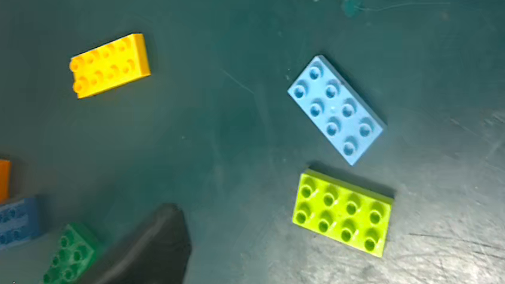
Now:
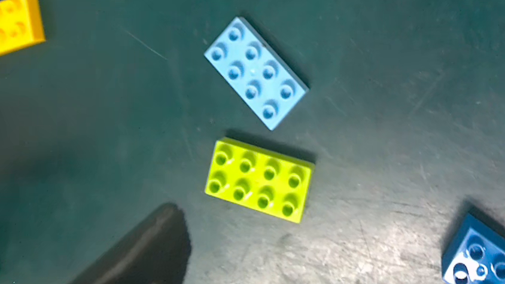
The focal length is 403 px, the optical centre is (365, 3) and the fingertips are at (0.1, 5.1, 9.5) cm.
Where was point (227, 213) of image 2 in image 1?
[312, 241]
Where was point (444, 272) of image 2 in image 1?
out of view
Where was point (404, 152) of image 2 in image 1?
[484, 192]
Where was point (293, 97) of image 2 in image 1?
[371, 134]
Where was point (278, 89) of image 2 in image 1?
[357, 126]
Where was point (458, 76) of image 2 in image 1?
out of view
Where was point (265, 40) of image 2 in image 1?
[344, 78]
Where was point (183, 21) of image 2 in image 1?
[267, 58]
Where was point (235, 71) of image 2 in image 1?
[316, 108]
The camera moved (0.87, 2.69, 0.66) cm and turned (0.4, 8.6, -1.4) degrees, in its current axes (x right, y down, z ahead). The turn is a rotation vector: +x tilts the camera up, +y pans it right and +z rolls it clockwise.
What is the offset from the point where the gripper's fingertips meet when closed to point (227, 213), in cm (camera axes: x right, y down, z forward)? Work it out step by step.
Same point in image 1: (312, 241)
Lens distortion: small, but non-square pixels can throw off triangulation
Depth by eye ≈ 27.0 cm
Right of the camera ≈ -9.3 cm
Down from the camera ≈ 13.2 cm
Offset = (right, down, depth) - fingertips = (-9.3, 13.2, 27.0) - (0.1, 5.1, 9.5) = (-9.4, 8.1, 17.5) cm
Between the fingers? no
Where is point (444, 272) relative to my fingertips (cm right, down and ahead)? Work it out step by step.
Same point in image 1: out of view, so can't triangulate
Depth by eye ≈ 23.8 cm
Right of the camera ≈ 4.7 cm
Down from the camera ≈ 14.9 cm
Offset = (right, down, depth) - fingertips = (4.7, 14.9, 23.8) - (0.1, 5.1, 9.5) = (4.6, 9.8, 14.3) cm
Between the fingers? no
